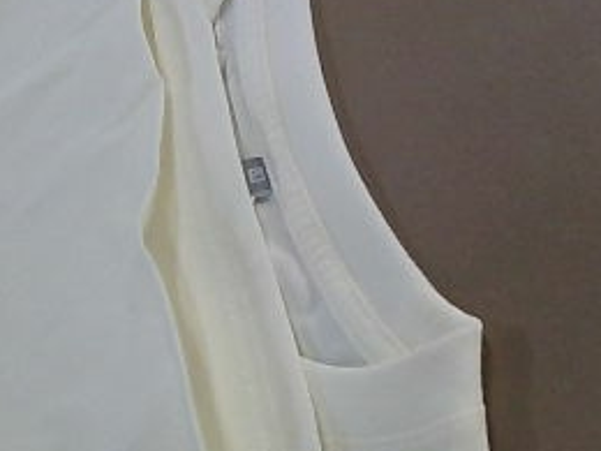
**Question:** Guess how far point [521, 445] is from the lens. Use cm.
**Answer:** About 28.0 centimetres.

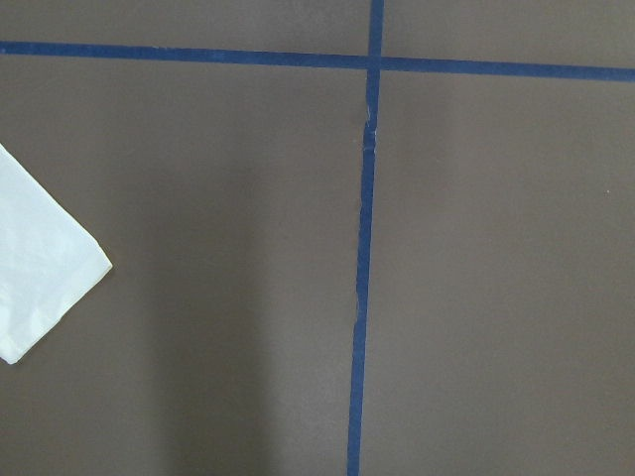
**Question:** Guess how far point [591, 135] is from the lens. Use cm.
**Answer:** About 36.0 centimetres.

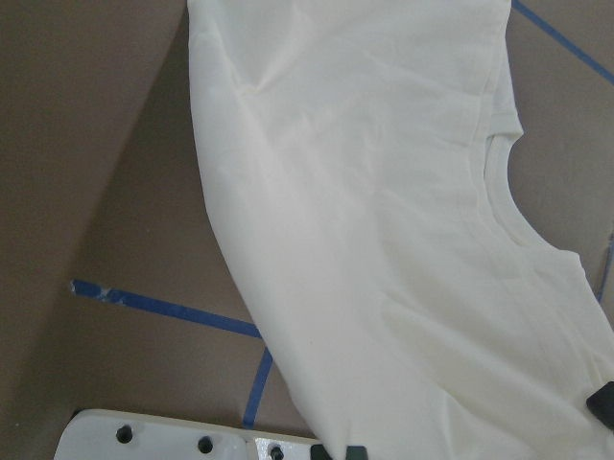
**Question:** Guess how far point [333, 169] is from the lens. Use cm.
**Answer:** About 38.5 centimetres.

